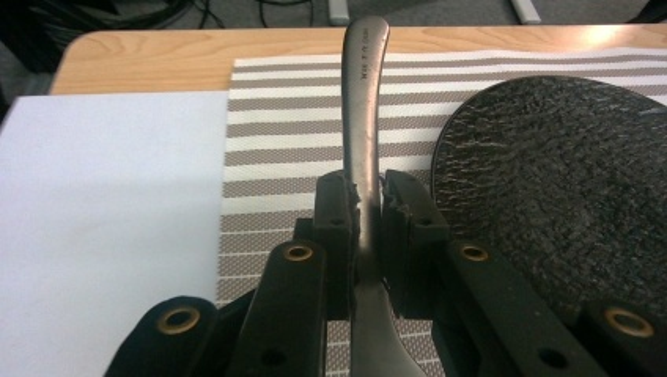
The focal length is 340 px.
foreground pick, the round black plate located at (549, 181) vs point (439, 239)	point (439, 239)
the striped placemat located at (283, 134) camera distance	23 cm
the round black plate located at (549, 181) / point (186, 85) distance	27 cm
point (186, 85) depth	27 cm
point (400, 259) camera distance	8 cm
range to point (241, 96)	25 cm
